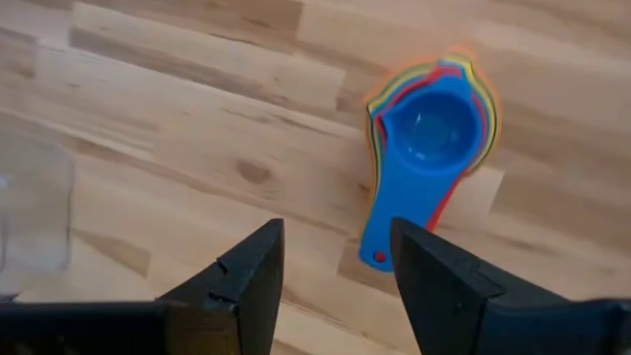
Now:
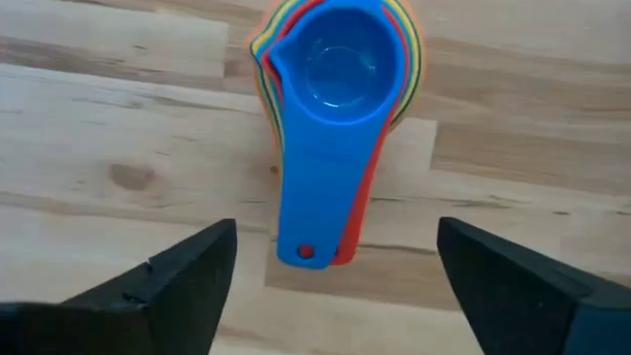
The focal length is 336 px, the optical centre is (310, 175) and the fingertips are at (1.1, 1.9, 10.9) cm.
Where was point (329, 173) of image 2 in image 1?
[410, 206]
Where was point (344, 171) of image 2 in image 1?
[422, 204]
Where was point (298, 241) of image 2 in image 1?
[376, 248]
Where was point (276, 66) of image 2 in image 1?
[385, 125]
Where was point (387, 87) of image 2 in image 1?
[464, 151]
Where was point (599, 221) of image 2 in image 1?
out of view
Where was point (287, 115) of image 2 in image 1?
[387, 159]
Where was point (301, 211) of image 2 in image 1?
[384, 228]
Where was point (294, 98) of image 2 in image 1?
[394, 150]
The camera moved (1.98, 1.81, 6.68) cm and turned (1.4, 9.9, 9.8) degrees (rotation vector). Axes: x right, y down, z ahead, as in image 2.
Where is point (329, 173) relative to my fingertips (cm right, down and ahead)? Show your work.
In image 1: (410, 206)
Lens distortion: small
With the camera's turn undone = (410, 206) rotated by (-1.4, -9.9, -9.8) degrees = (354, 201)
Disparity in y = 201 - 173 = 28 px
Pixels from centre = 201 - 175 = 26 px
Depth = (focal length * move down - pixels from centre * move ahead) / disparity = (336 * 1.81 - 26 * 6.68) / 28 = (608.16 - 173.68) / 28 = 434.48 / 28 = 15.5 cm
Right of the camera = (x - centre x) * depth / focal length = (329 - 310) * 15.5 / 336 = 0.9 cm
Down from the camera = (y - centre y) * depth / focal length = (173 - 175) * 15.5 / 336 = -0.1 cm
Offset = (right, down, depth) - fingertips = (0.9, -0.1, 15.5) - (1.1, 1.9, 10.9) = (-0.2, -2.0, 4.6) cm
Is that point where the fingertips would close? no
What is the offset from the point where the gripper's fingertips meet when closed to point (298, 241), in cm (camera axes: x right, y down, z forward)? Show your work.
In image 1: (376, 248)
Lens distortion: small
With the camera's turn undone = (376, 248) rotated by (-1.4, -9.9, -9.8) degrees = (329, 248)
Disparity in x = 329 - 298 = 31 px
Pixels from centre = 329 - 310 = 19 px
Depth = (focal length * move right - pixels from centre * move ahead) / disparity = (336 * 1.98 - 19 * 6.68) / 31 = (665.28 - 126.92) / 31 = 538.36 / 31 = 17.4 cm
Right of the camera = (x - centre x) * depth / focal length = (298 - 310) * 17.4 / 336 = -0.6 cm
Down from the camera = (y - centre y) * depth / focal length = (241 - 175) * 17.4 / 336 = 3.4 cm
Offset = (right, down, depth) - fingertips = (-0.6, 3.4, 17.4) - (1.1, 1.9, 10.9) = (-1.7, 1.5, 6.5) cm
Is that point where the fingertips would close? no
